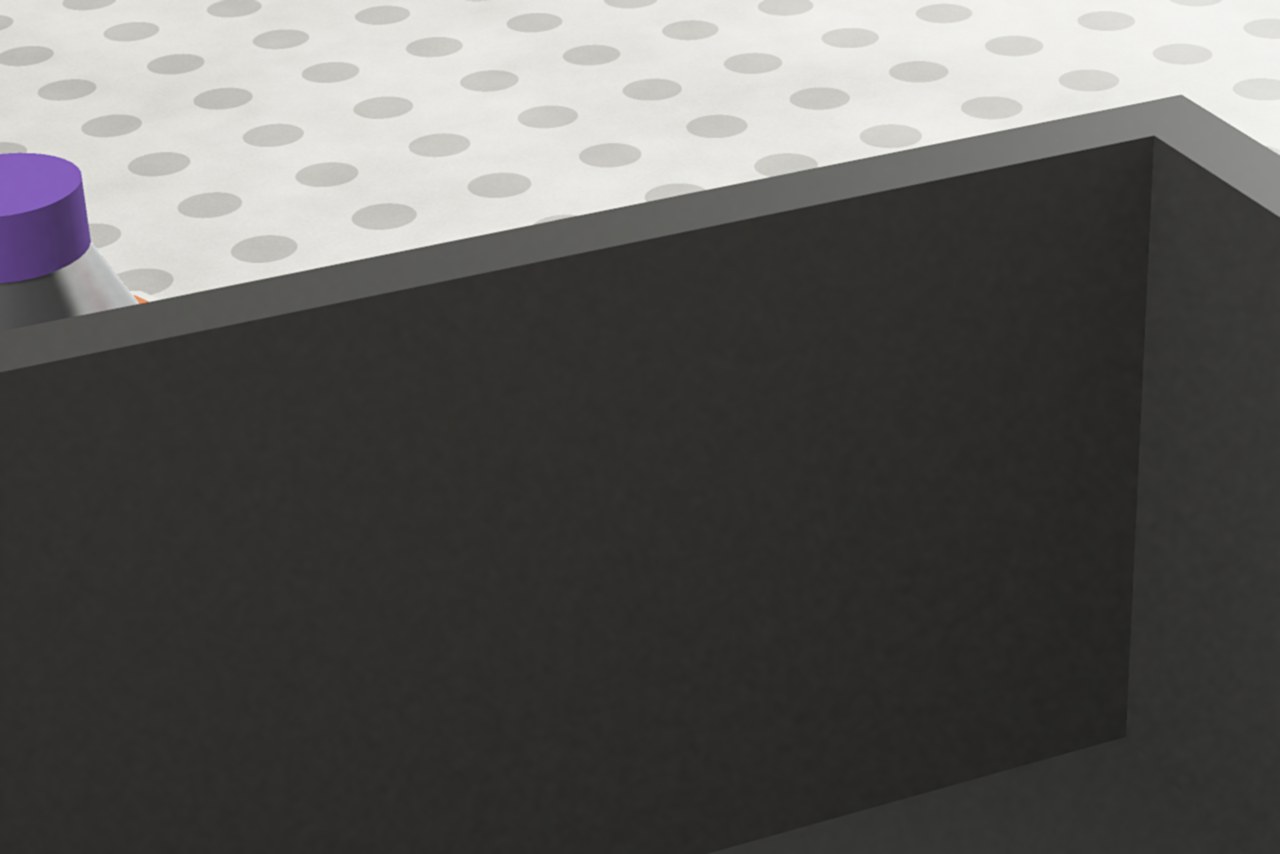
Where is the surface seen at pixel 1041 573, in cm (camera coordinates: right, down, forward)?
(6.9, 2.5, 50.1)

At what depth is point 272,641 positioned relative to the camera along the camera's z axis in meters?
0.45

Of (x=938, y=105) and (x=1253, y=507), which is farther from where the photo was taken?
(x=938, y=105)

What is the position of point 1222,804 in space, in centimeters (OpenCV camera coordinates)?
(9.9, 6.4, 49.7)

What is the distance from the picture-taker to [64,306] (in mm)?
532

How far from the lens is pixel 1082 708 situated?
0.52m

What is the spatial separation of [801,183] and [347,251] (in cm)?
29.2

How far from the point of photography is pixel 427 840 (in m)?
0.47

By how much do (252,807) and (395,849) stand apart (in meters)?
0.03

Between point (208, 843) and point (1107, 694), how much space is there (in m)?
0.16

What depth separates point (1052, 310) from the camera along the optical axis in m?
0.48

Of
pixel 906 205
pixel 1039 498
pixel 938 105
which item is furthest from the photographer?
pixel 938 105

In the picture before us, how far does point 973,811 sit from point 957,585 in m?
0.04

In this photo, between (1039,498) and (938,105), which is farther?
(938,105)

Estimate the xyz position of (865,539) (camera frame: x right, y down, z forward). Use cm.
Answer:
(3.7, 1.9, 48.3)

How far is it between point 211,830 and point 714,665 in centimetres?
8.7

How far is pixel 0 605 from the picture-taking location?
0.43m

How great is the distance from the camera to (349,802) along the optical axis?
466 mm

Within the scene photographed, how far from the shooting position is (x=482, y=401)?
44.3 cm

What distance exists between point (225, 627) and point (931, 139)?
1.256ft

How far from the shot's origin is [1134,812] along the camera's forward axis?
0.51 metres

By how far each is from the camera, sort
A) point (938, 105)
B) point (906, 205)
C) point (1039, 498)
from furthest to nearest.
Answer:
point (938, 105)
point (1039, 498)
point (906, 205)
